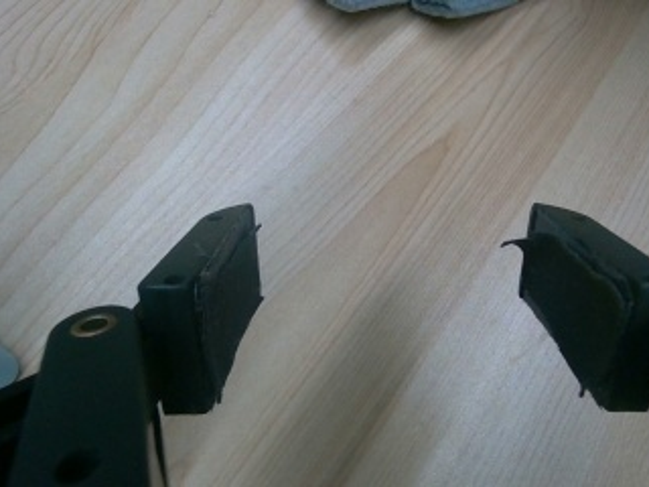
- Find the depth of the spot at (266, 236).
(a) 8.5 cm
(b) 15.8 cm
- b
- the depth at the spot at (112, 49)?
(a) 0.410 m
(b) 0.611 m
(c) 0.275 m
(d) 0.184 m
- d
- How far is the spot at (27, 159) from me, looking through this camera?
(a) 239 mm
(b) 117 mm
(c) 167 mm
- c
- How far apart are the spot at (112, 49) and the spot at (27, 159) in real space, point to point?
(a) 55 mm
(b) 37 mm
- a
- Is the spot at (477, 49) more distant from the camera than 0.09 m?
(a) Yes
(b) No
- a
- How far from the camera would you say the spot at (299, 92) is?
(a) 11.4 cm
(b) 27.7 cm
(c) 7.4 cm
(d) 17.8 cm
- d
